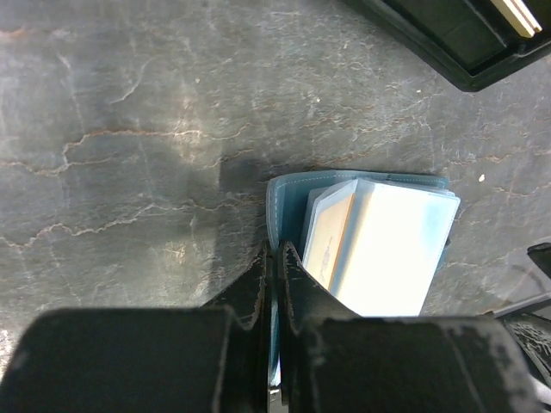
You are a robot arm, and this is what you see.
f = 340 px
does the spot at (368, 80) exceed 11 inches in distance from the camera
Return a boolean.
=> False
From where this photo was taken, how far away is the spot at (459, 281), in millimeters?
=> 307
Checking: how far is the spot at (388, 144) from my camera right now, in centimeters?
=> 19
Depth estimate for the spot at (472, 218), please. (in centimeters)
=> 28
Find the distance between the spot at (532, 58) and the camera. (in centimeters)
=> 15
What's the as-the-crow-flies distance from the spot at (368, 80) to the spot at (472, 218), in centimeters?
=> 17
